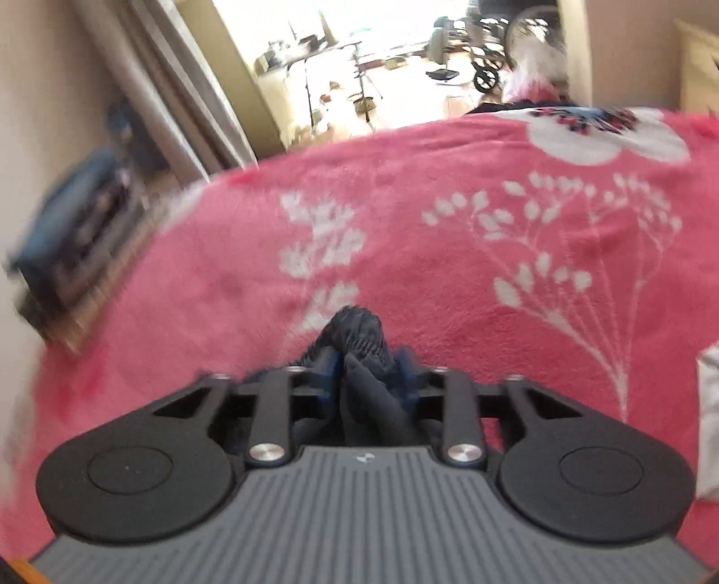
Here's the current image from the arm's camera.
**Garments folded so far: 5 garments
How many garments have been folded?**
5 garments

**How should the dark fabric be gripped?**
Pinch a raised fold gently

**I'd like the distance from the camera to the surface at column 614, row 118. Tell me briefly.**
Close to 27.9 cm.

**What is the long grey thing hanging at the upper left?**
It is a curtain.

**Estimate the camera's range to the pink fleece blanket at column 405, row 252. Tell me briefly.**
Estimated at 24.3 cm.

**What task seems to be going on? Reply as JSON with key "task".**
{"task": "handling dark clothing on a bed"}

